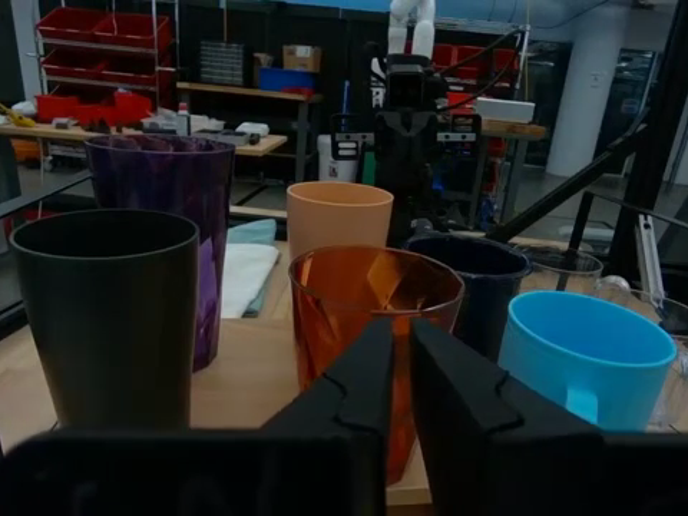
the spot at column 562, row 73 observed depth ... 5.24 metres
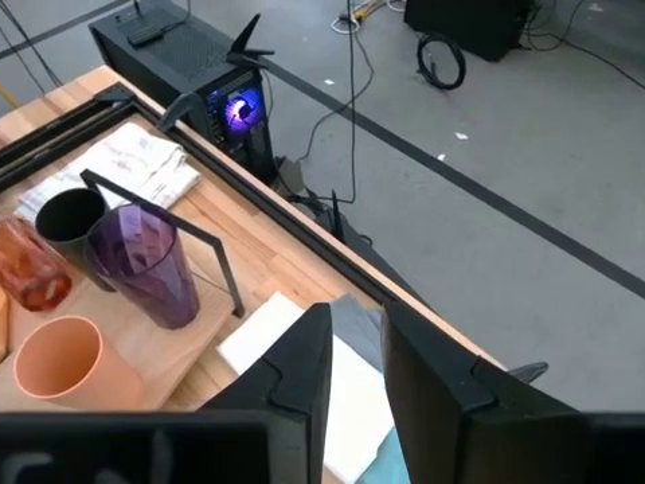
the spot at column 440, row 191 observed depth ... 1.86 metres
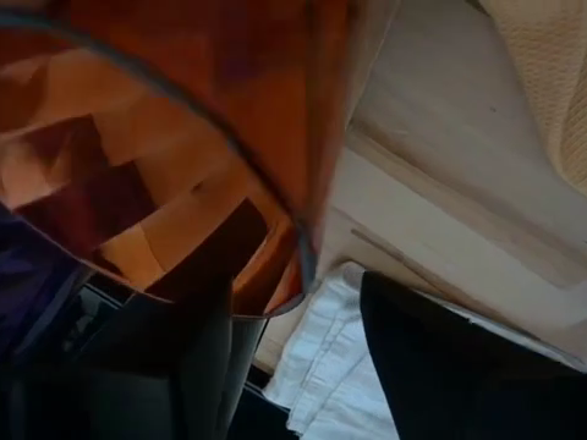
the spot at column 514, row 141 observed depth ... 0.21 metres
